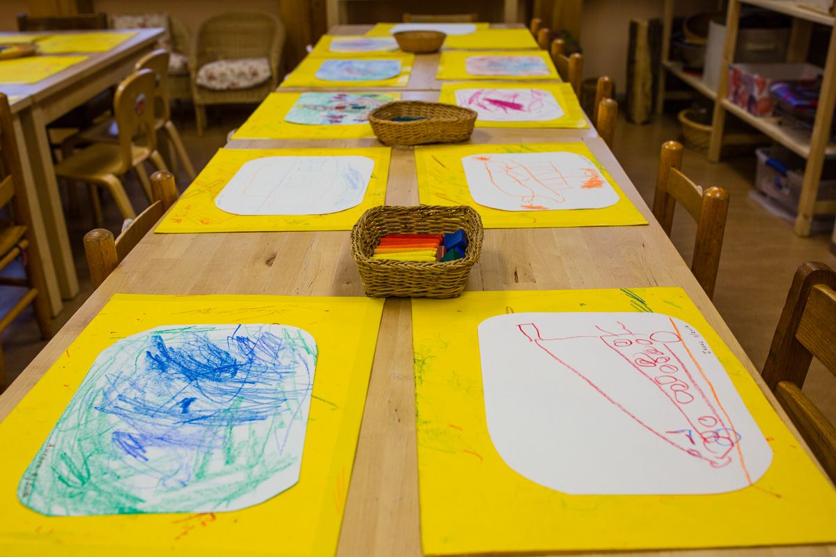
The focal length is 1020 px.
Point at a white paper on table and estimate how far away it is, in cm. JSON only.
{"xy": [616, 405], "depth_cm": 115.6}
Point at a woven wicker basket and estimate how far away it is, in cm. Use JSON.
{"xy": [414, 271], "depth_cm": 130.6}
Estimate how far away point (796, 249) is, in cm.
271.6
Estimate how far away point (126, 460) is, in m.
1.10
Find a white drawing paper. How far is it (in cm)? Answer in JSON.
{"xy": [180, 424], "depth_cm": 113.8}
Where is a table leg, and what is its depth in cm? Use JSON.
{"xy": [38, 225], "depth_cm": 234.4}
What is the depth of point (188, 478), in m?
1.08
